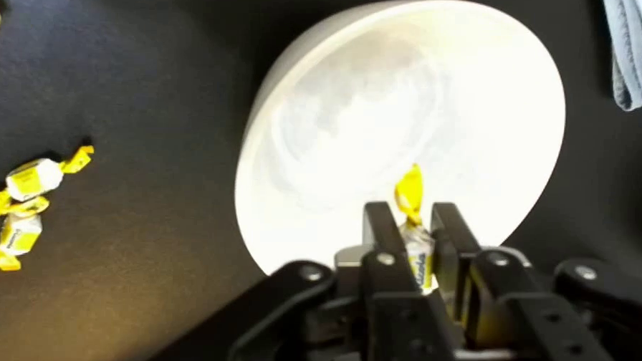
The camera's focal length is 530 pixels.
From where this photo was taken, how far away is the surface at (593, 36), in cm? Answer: It's about 33.4 cm away.
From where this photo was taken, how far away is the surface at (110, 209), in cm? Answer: It's about 29.3 cm away.
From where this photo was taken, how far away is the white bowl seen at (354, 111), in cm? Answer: It's about 28.9 cm away.
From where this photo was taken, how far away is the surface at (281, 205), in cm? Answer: It's about 28.7 cm away.
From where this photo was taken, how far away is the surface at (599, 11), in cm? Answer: It's about 32.4 cm away.
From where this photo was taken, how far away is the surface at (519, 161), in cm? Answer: It's about 27.5 cm away.
